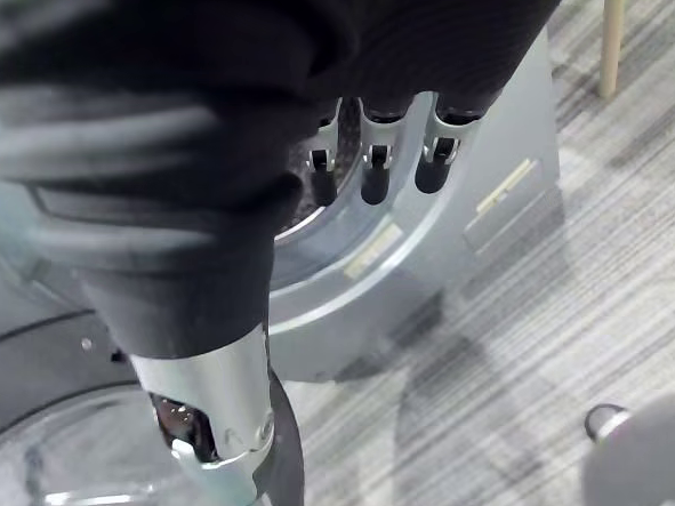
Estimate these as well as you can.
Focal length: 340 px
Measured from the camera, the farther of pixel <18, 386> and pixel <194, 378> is pixel <18, 386>.
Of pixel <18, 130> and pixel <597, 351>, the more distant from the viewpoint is pixel <597, 351>.
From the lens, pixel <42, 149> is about two inches away.
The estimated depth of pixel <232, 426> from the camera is three inches.
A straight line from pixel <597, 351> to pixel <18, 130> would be twenty-four inches long.
